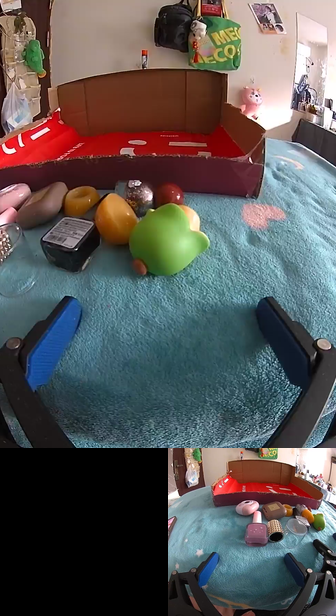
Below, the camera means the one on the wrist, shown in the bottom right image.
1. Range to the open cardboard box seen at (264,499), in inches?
About 7.7 inches
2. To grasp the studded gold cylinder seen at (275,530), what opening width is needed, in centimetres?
About 2.3 centimetres
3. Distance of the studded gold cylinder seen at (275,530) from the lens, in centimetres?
About 11.5 centimetres
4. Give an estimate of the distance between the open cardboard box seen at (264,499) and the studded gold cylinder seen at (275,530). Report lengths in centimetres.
About 11.4 centimetres
